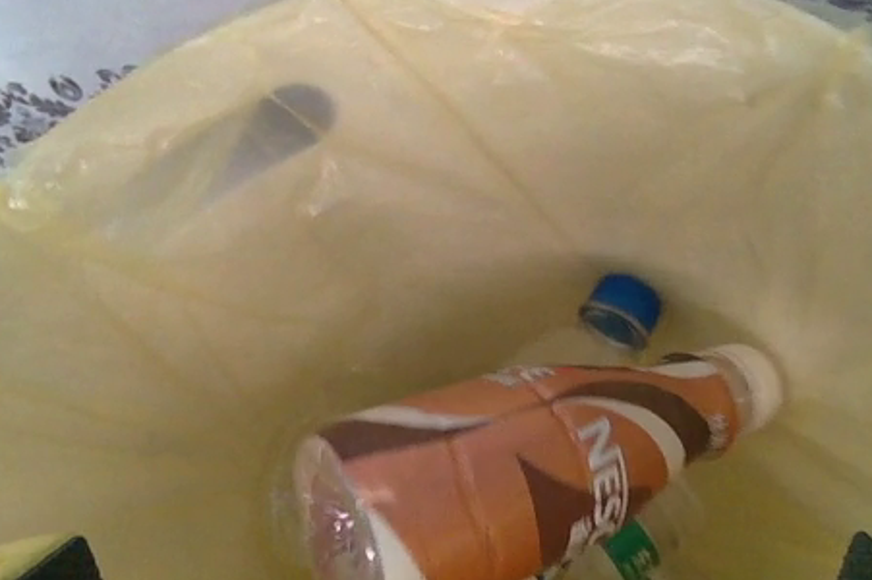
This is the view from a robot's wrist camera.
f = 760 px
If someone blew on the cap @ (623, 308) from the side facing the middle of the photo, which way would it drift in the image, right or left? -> right
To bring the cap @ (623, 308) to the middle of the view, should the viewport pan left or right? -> right
